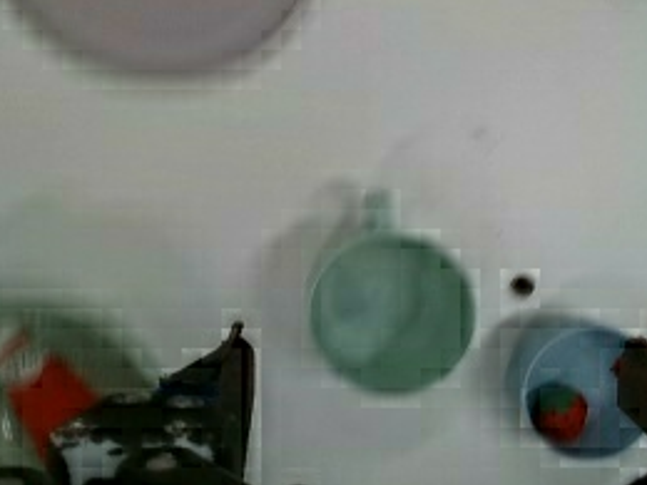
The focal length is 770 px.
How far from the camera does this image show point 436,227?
23.14 inches

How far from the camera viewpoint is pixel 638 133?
23.31 inches

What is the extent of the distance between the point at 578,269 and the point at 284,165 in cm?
23.5

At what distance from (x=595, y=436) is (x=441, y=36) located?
0.317 m

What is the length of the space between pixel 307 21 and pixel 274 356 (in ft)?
0.833

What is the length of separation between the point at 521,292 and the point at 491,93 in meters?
0.152

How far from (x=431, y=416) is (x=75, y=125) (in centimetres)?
34.4

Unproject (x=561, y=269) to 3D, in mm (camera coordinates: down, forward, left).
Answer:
(20, 591, -179)

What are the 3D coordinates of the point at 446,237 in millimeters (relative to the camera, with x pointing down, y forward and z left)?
(-4, 589, -93)

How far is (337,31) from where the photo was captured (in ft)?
1.869

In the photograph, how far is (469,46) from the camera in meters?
0.578

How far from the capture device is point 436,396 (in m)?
0.589

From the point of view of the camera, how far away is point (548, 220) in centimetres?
59.0

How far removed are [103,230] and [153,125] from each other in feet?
0.282

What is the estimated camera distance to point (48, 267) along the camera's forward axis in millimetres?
561

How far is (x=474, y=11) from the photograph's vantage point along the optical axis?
57.6cm

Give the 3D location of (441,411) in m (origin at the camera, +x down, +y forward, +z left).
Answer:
(0.128, 0.590, -0.089)

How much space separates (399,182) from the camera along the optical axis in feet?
1.906
